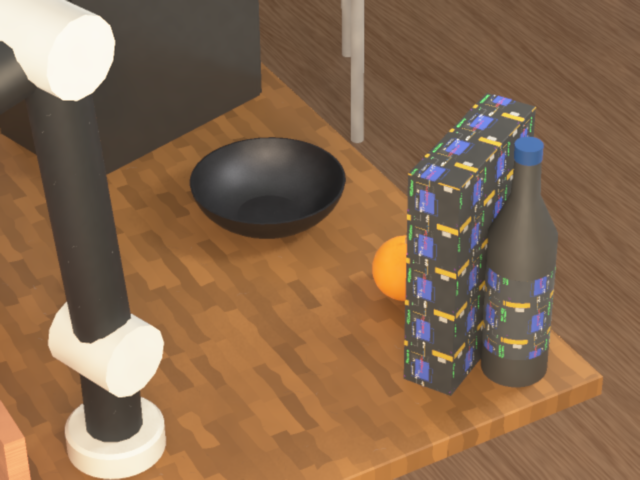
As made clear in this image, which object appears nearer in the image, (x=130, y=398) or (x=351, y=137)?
(x=130, y=398)

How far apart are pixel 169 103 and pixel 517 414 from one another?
0.706 m

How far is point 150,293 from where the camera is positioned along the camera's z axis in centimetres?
215.1

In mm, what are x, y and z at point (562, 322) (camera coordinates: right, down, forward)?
(465, 158, 3402)

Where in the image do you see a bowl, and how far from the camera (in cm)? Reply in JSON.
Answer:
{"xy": [267, 186], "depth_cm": 232.4}

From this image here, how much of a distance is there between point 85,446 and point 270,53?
8.103ft

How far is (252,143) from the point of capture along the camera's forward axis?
7.634 ft

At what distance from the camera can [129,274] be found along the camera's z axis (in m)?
2.183

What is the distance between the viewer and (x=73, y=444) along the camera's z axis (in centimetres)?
188.4

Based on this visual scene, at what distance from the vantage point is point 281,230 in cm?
218.2

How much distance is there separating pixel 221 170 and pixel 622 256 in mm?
1466

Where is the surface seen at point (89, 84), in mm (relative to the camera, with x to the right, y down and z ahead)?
(-209, -141, 1608)

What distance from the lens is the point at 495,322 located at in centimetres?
196.2

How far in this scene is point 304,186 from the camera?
2.313 meters

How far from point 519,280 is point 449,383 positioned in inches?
5.97

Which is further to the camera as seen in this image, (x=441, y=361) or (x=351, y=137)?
(x=351, y=137)

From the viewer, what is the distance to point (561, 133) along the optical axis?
3950 mm

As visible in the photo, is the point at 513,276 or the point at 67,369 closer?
the point at 513,276
